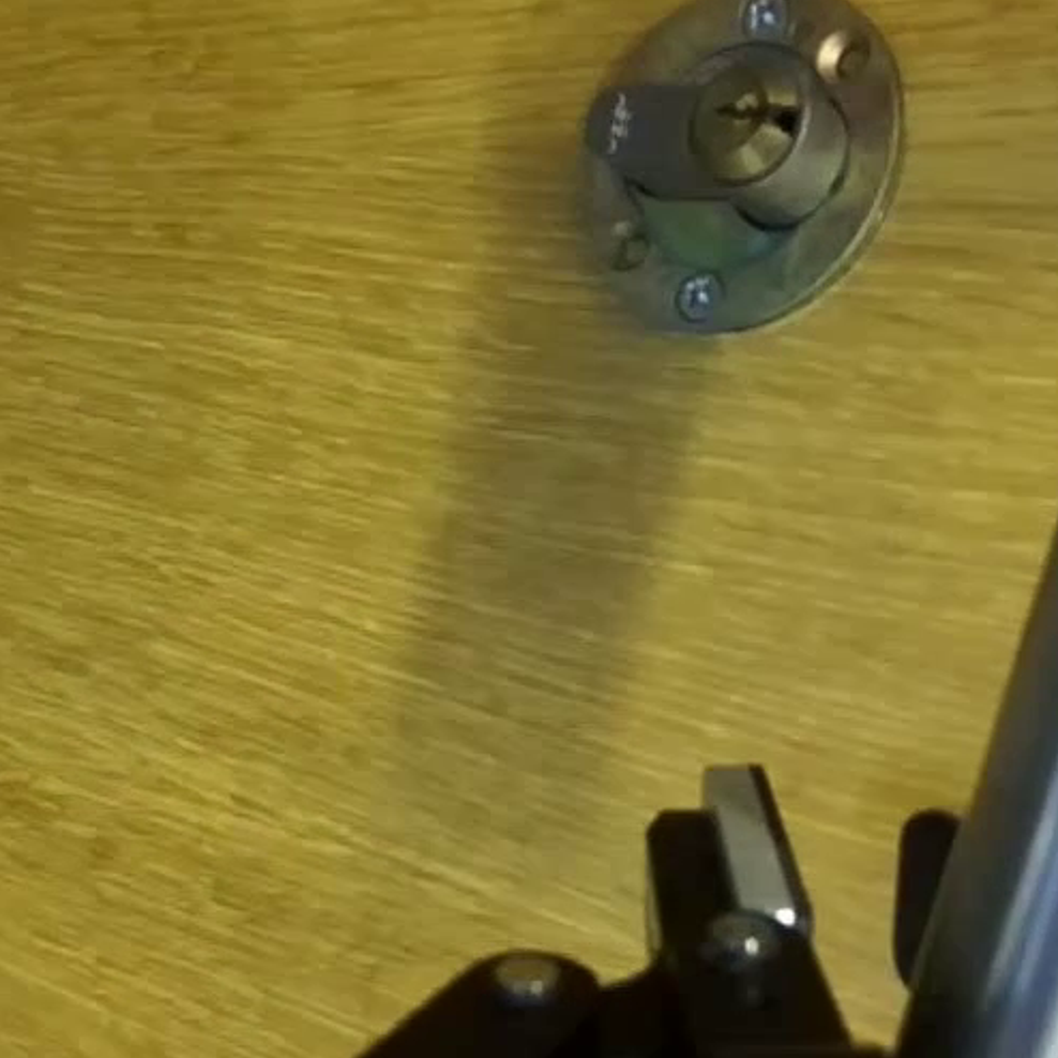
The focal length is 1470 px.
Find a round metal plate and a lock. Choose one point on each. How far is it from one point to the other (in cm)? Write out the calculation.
Round metal plate: at (714, 275), depth ≈ 20.4 cm
Lock: at (742, 114), depth ≈ 18.5 cm
Difference across the image ≈ 1.5 cm
Depth difference = 20.4 − 18.5 = 1.9 cm
Straight-line distance = √(difference across the image² + depth difference²) = √(1.5² + 1.9²) = 2.4 cm
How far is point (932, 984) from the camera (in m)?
0.13
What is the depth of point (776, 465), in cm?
20.1
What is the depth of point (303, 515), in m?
0.25
